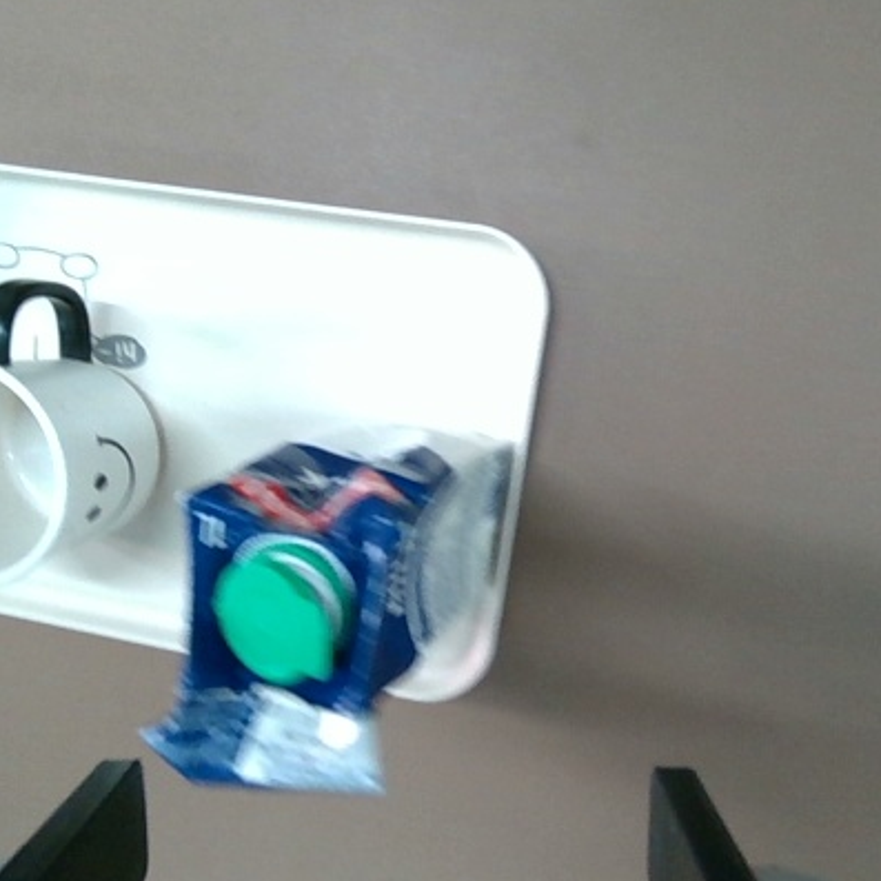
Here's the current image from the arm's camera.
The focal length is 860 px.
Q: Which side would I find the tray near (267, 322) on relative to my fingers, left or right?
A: The tray near (267, 322)? left.
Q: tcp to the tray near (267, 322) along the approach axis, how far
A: 25.0 centimetres.
